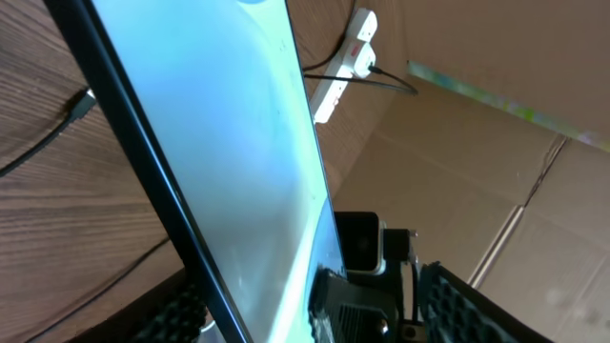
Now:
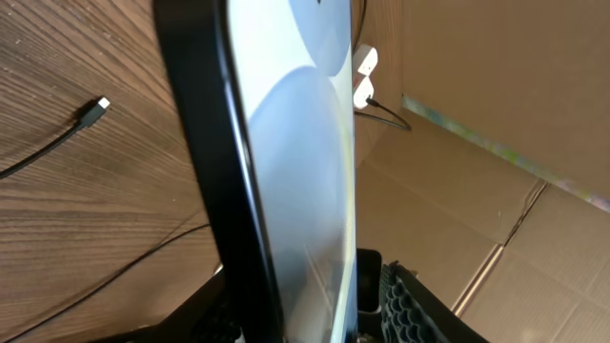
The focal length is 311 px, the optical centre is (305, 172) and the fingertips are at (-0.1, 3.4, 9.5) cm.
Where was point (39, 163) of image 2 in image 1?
[36, 160]
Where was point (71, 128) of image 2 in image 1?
[63, 121]
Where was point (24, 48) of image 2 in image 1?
[0, 40]
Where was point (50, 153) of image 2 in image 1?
[46, 149]
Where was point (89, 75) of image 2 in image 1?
[73, 64]
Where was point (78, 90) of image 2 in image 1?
[64, 81]
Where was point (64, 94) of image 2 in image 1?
[50, 87]
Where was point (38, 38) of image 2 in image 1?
[12, 28]
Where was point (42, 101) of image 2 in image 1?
[28, 95]
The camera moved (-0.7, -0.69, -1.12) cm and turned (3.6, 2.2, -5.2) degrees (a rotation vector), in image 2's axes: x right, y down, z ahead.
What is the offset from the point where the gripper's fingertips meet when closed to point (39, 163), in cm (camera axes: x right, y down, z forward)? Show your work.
In image 1: (36, 160)
Lens distortion: small
With the camera's turn undone = (36, 160) rotated by (-3.6, -2.2, 5.2) degrees = (17, 154)
Shift in x = 17 − 39 = -22 px
Pixels from centre = 17 − 305 = -288 px
Depth = (focal length × move right − pixels from centre × move ahead) / shift = (311 × (-0.7) − (-288) × (-1.12)) / (-22) = (-217.7 − 322.56) / (-22) = -540.26 / (-22) = 24.6 cm
Right of the camera ≈ -21.4 cm
Down from the camera ≈ -0.7 cm
Offset = (right, down, depth) − fingertips = (-21.4, -0.7, 24.6) − (-0.1, 3.4, 9.5) = (-21.3, -4.1, 15.1) cm
Is that point where the fingertips would close? no
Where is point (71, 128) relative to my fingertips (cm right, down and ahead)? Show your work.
In image 1: (63, 121)
Lens distortion: small
With the camera's turn undone = (63, 121) rotated by (-3.6, -2.2, 5.2) degrees = (51, 117)
Shift in x = 51 − 71 = -20 px
Pixels from centre = 51 − 305 = -254 px
Depth = (focal length × move right − pixels from centre × move ahead) / shift = (311 × (-0.7) − (-254) × (-1.12)) / (-20) = (-217.7 − 284.48) / (-20) = -502.18 / (-20) = 25.1 cm
Right of the camera ≈ -19.2 cm
Down from the camera ≈ -3.6 cm
Offset = (right, down, depth) − fingertips = (-19.2, -3.6, 25.1) − (-0.1, 3.4, 9.5) = (-19.1, -7.0, 15.6) cm
Is that point where the fingertips would close? no
